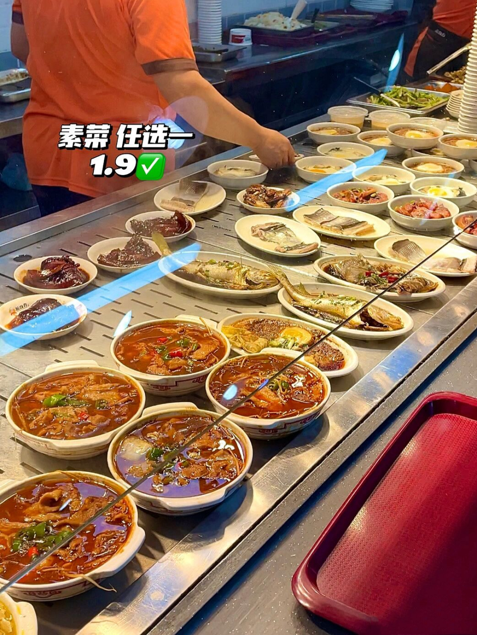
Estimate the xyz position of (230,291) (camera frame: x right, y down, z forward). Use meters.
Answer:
(-0.02, -0.06, 1.34)

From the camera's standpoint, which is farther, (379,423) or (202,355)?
(379,423)

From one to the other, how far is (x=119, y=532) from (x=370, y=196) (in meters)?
1.38

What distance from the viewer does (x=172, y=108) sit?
1394 mm

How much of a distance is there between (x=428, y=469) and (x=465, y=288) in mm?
767

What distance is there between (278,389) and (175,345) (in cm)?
34

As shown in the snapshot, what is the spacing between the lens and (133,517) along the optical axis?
3.54 ft

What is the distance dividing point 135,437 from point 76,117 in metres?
0.71

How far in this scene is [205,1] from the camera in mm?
1363

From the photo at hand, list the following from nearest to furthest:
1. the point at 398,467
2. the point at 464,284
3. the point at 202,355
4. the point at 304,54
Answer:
the point at 202,355 < the point at 398,467 < the point at 304,54 < the point at 464,284

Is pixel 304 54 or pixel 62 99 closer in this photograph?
pixel 62 99

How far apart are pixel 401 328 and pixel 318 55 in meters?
0.82

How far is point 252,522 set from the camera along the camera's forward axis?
1218 millimetres

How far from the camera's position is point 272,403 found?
4.54 feet

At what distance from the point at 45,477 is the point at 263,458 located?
0.51 meters

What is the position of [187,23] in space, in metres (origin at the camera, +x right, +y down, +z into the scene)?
(-0.11, -0.62, 1.32)

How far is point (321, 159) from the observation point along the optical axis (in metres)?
2.06

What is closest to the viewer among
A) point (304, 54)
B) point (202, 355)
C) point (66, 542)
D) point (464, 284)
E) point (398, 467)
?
point (66, 542)

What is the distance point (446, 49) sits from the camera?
3.15 metres

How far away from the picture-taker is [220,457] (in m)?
1.23

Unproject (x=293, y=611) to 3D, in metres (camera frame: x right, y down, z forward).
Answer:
(0.10, 0.53, 1.13)

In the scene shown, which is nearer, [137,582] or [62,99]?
[137,582]

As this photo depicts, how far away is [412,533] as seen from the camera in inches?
51.3
